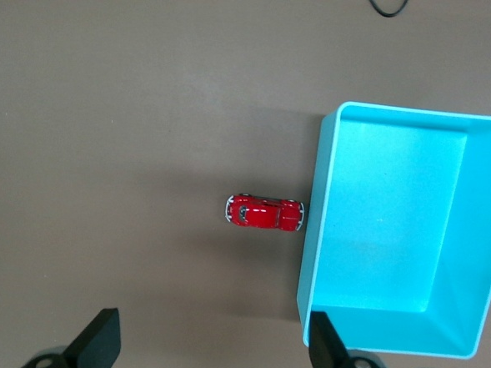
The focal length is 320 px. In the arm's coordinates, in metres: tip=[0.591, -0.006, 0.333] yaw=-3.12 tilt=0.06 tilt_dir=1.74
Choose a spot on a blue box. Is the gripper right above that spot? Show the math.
Blue box: pixel (402, 260)
Going straight down, the gripper lands at: (227, 205)
Gap right in the picture ≈ 0.279 m
Gap up in the picture ≈ -0.097 m
Picture right, in the arm's axes = (cos(yaw), sin(yaw)) = (cos(-3.12), sin(-3.12)) = (-1.000, -0.022)
Picture up, in the arm's axes = (-sin(yaw), cos(yaw)) = (0.022, -1.000)
Move = gap right × picture right + gap up × picture up = 0.279 × (-1.000, -0.022) + (-0.097) × (0.022, -1.000) = (-0.281, 0.091) m
Goal = tip + move = (0.591, -0.006) + (-0.281, 0.091) = (0.310, 0.085) m
Distance to move = √((-0.281)² + 0.091²) = 0.295 m
Lined up (within 0.02 m)? 0.295 ≥ 0.02, so no
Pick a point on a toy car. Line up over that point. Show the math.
Toy car: pixel (247, 210)
Going straight down, the gripper lands at: (227, 205)
Gap right in the picture ≈ 0.028 m
Gap up in the picture ≈ -0.005 m
Picture right, in the arm's axes = (cos(yaw), sin(yaw)) = (cos(-3.12), sin(-3.12)) = (-1.000, -0.022)
Picture up, in the arm's axes = (-sin(yaw), cos(yaw)) = (0.022, -1.000)
Move = gap right × picture right + gap up × picture up = 0.028 × (-1.000, -0.022) + (-0.005) × (0.022, -1.000) = (-0.028, 0.004) m
Goal = tip + move = (0.591, -0.006) + (-0.028, 0.004) = (0.563, -0.002) m
Distance to move = √((-0.028)² + 0.004²) = 0.028 m
Already lined up (within 0.02 m)? 0.028 ≥ 0.02, so no
